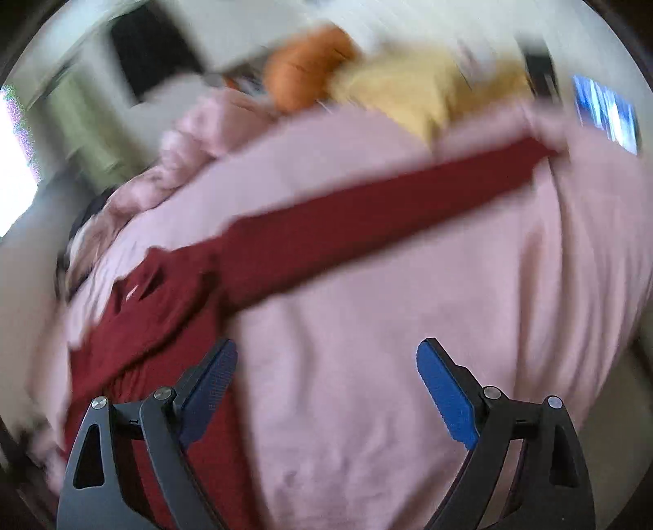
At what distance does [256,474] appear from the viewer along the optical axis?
137 mm

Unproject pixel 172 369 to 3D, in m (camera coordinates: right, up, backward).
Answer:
(-0.172, -0.109, -0.229)

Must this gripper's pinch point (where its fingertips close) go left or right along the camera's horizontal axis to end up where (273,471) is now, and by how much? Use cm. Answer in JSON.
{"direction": "left", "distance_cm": 3.8}

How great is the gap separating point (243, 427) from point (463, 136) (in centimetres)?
47.1

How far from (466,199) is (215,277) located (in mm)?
297

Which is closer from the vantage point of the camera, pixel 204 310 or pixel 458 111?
pixel 204 310

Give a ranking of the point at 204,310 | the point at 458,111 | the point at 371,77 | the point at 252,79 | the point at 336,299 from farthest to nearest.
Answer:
the point at 252,79, the point at 371,77, the point at 458,111, the point at 204,310, the point at 336,299

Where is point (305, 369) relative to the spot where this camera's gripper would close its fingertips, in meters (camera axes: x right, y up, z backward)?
(-0.016, -0.038, -0.053)

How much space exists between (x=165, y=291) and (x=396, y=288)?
32.2 centimetres

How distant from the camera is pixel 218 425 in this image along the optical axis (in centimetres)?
16.5

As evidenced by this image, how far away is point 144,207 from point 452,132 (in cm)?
102.5

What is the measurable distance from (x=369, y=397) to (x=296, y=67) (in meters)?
0.81

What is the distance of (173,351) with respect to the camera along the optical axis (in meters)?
0.25

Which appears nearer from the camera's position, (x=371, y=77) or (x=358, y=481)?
(x=358, y=481)

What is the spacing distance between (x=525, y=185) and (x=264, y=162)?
52.4 centimetres

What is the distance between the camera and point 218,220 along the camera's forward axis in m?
0.44

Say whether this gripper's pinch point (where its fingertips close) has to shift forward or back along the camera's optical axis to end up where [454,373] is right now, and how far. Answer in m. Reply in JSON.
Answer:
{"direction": "back", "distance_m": 0.052}

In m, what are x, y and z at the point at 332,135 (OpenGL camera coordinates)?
(0.017, 0.304, -0.493)

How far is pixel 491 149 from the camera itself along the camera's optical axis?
26.7cm

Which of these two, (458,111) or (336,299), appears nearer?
(336,299)

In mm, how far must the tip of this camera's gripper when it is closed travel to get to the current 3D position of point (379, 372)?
58

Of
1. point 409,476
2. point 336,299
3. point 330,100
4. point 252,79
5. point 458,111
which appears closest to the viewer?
point 409,476

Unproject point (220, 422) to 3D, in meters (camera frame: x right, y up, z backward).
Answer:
(-0.085, -0.123, -0.167)

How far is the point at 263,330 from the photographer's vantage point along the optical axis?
0.22 m

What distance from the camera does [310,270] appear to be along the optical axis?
0.768 feet

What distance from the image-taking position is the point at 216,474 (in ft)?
0.45

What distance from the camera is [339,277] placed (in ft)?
0.75
